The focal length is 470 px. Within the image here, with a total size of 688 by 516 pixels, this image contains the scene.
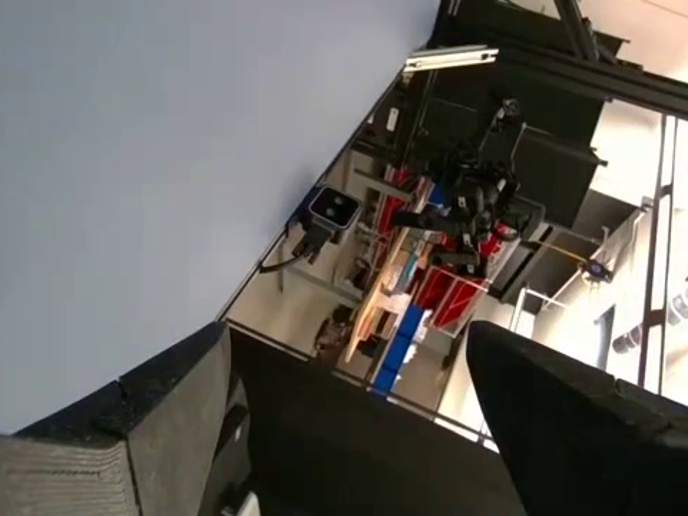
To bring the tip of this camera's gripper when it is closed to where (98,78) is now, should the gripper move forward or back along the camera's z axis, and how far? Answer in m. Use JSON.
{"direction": "forward", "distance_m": 0.042}

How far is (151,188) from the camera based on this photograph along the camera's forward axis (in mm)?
211

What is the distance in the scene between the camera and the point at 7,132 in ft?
0.426

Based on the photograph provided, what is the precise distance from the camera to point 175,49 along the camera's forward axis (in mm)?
183

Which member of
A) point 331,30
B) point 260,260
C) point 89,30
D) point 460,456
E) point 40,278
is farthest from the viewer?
point 460,456

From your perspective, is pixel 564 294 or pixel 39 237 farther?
pixel 564 294

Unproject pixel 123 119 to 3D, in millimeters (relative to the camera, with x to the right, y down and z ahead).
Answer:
(-85, -53, 173)

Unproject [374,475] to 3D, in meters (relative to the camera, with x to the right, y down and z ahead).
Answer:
(0.067, 0.482, 1.029)

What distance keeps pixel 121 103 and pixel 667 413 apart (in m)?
0.181

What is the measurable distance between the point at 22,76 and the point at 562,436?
158 millimetres

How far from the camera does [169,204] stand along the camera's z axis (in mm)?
234

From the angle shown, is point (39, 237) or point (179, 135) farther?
point (179, 135)

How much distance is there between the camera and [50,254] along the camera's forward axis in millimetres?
169

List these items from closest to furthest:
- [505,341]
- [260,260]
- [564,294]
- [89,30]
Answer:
[505,341]
[89,30]
[260,260]
[564,294]

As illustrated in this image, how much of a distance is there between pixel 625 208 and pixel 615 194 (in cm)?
18.9

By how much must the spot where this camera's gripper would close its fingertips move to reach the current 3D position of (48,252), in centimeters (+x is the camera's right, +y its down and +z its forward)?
(-11.5, -2.2, 5.9)

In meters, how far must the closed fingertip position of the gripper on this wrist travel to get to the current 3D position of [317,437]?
1.031

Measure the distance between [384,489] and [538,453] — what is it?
105.4cm

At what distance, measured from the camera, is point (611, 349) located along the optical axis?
3.138m

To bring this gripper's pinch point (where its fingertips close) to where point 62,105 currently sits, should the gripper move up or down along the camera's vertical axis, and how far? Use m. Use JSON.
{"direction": "up", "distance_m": 0.070}

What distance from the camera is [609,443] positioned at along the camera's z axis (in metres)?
0.065

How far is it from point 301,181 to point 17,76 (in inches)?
12.40

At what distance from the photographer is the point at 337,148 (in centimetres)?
49.7

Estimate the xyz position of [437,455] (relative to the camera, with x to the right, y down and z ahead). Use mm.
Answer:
(201, 427, 1015)

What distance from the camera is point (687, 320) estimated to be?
2904 mm

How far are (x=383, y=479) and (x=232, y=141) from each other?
37.51 inches

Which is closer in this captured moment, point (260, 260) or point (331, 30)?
point (331, 30)
